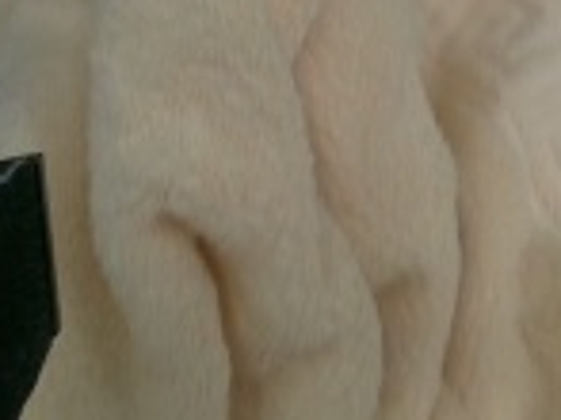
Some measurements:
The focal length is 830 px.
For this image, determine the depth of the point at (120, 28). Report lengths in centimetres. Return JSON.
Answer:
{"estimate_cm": 14.9}
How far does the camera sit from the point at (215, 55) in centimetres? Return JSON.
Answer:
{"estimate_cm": 14.6}
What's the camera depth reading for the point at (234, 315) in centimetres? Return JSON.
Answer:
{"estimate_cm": 15.4}
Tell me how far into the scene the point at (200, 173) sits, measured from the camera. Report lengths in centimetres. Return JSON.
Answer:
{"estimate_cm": 14.4}
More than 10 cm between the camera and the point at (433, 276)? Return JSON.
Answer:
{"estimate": true}
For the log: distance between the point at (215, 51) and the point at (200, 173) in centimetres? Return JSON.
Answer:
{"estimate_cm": 2.2}
